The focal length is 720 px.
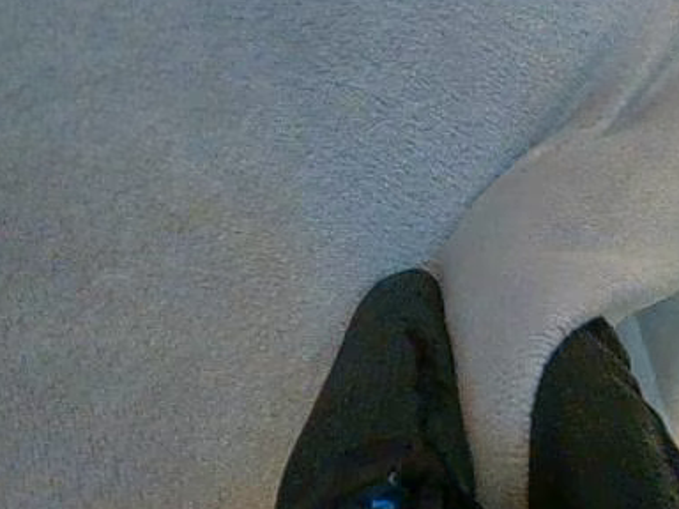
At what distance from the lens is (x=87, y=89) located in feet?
0.334

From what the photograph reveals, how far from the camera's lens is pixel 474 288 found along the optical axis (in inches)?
3.19

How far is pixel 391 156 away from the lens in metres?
0.100

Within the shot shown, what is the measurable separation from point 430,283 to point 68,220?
1.89 inches

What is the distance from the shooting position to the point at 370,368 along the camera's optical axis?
0.232 feet

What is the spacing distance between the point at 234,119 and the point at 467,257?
0.125ft

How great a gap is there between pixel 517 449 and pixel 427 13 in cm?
6.6

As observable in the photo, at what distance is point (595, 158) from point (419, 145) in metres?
0.024

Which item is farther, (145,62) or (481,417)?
(145,62)

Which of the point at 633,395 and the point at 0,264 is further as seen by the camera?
the point at 0,264

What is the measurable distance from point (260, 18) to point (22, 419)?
61mm

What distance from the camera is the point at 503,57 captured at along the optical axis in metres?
0.104

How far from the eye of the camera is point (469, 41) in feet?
0.340

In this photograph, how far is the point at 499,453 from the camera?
0.065 meters

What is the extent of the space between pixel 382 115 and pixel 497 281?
0.034 metres

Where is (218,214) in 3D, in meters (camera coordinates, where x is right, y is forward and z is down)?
(-0.016, 0.098, -0.005)

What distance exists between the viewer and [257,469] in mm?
87

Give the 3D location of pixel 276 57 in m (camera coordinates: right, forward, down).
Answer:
(-0.009, 0.103, -0.028)

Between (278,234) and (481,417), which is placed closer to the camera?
(481,417)

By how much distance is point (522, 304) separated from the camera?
72 millimetres

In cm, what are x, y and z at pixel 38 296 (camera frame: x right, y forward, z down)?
(-3.8, 9.5, 0.5)
